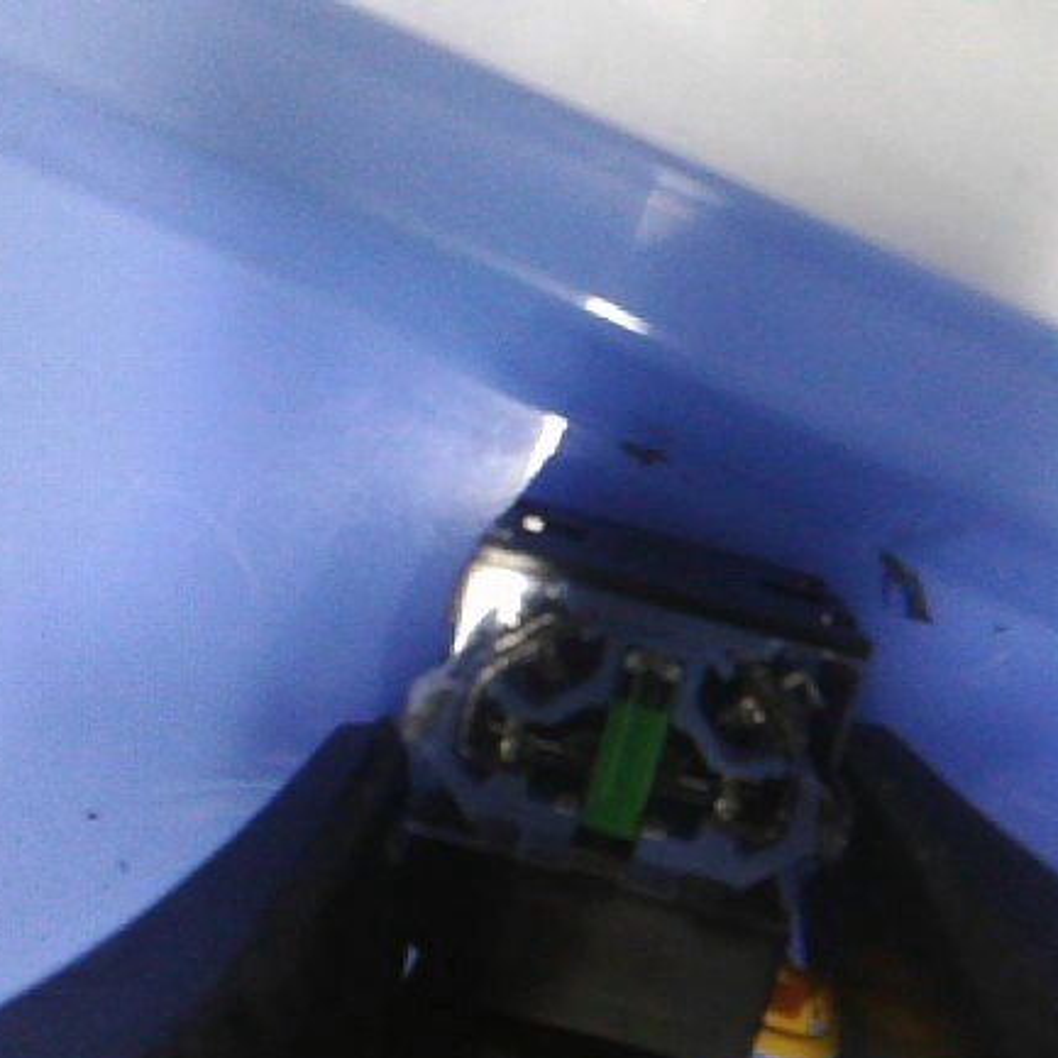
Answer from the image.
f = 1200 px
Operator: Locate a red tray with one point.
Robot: This image doesn't seem to have a red tray in it.
Operator: Locate the blue tray with one point.
Robot: x=194, y=489
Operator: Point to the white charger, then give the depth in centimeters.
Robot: This image doesn't seem to have a white charger in it.
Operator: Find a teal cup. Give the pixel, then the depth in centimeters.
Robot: This photo doesn't show any teal cup.
